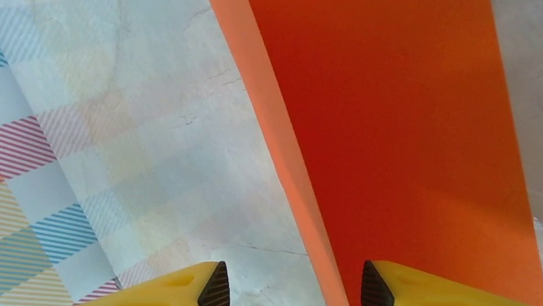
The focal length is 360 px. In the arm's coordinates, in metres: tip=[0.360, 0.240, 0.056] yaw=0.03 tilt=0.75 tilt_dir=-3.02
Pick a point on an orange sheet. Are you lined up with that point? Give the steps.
Orange sheet: at (373, 14)
Spot straight below the gripper: (383, 198)
Gap right in the picture ≈ -0.009 m
Gap up in the picture ≈ 0.058 m
Picture right, in the arm's axes = (cos(yaw), sin(yaw)) = (cos(0.03), sin(0.03)) = (1.000, 0.030)
Picture up, in the arm's axes = (-sin(yaw), cos(yaw)) = (-0.030, 1.000)
Move = gap right * picture right + gap up * picture up = -0.009 * (1.000, 0.030) + 0.058 * (-0.030, 1.000) = (-0.011, 0.058) m
Goal = tip + move = (0.360, 0.240) + (-0.011, 0.058) = (0.349, 0.298) m
Length of the move = sqrt((-0.011)^2 + 0.058^2) = 0.059 m
Lined up (within 0.02 m)? 0.059 >= 0.02, so no
